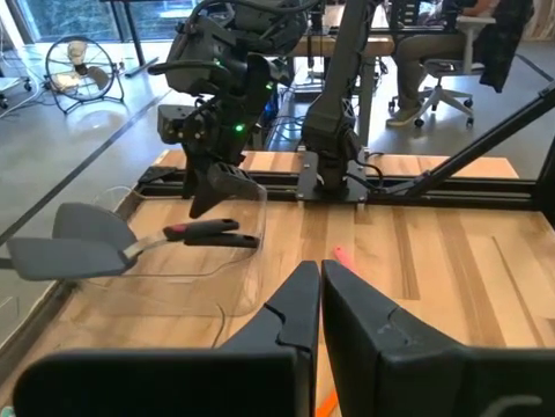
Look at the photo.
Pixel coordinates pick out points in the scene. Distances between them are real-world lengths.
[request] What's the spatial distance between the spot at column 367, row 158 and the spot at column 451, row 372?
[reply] About 786 mm.
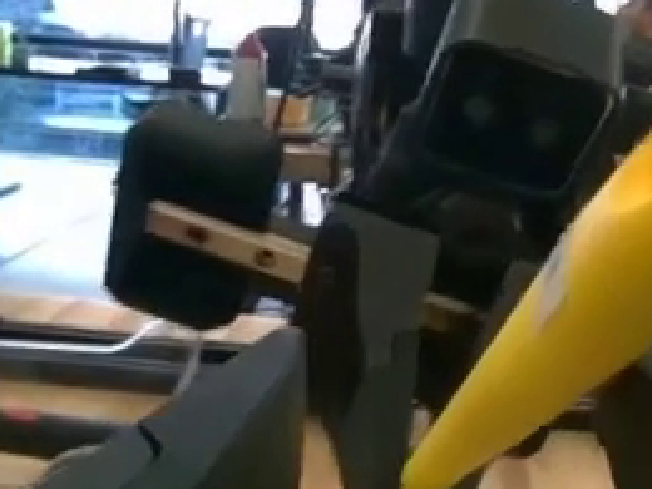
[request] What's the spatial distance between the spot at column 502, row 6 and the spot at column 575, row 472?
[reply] About 444 mm.
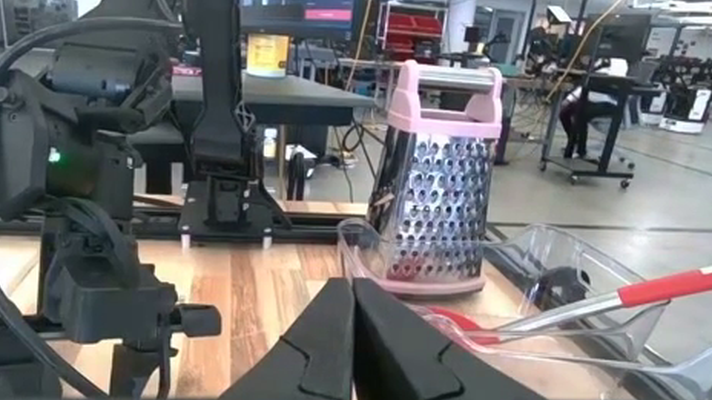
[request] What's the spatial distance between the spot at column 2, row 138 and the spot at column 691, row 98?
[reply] About 6262 mm.
